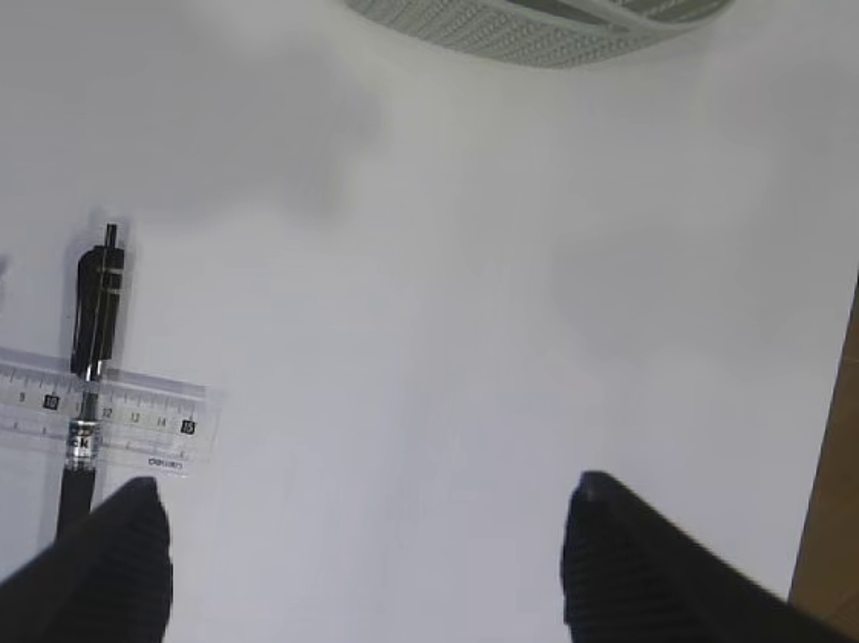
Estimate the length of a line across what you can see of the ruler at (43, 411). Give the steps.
Real size ≈ 3.4 cm
Endpoints: (37, 450), (52, 361)
Apparent size = √((52 − 37)² + (450 − 361)²) = 90 px
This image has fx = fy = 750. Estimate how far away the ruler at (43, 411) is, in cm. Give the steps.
Depth = focal length × real size ÷ apparent size = 750 × 3.4 ÷ 90 = 28.3 cm
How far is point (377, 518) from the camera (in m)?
0.32
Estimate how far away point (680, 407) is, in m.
0.36
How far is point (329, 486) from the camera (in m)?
0.32
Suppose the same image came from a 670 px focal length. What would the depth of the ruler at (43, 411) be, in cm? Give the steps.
Depth = focal length × real size ÷ apparent size = 670 × 3.4 ÷ 90 = 25.3 cm
